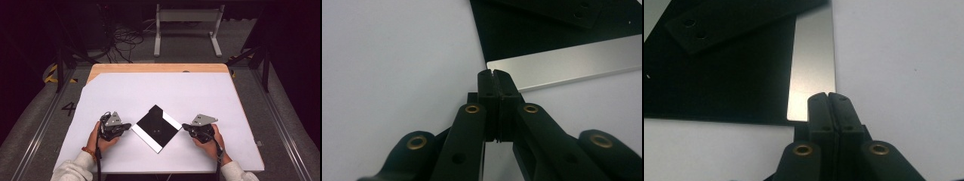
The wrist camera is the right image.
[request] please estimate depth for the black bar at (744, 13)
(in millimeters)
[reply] 171 mm from the camera.
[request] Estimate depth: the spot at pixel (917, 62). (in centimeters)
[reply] Depth: 16.7 cm.
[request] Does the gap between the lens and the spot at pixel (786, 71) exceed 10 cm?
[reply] yep
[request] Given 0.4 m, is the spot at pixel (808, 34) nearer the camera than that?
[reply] yep
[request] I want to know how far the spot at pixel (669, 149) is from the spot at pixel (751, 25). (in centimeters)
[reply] Around 9.8 cm, point to point.
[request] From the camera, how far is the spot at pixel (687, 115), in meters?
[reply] 0.130 m from the camera.
